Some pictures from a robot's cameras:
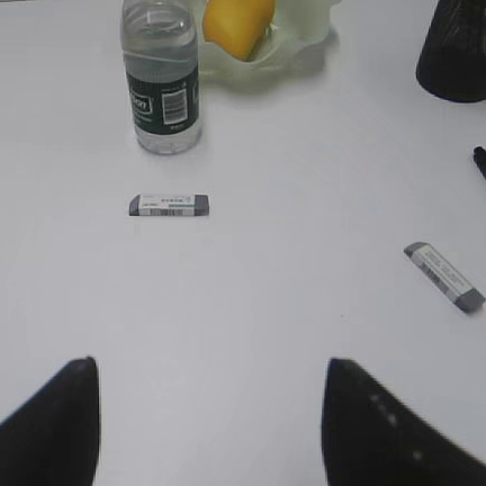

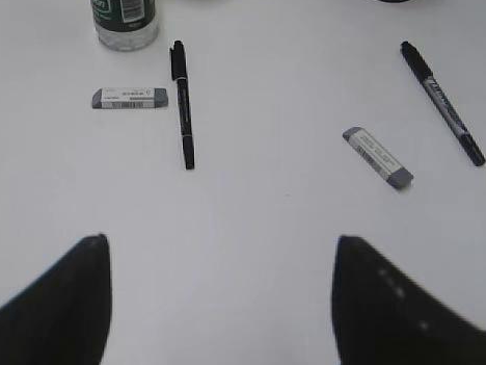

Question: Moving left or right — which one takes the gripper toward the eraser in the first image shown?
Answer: Left.

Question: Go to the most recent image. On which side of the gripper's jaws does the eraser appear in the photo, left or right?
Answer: Left.

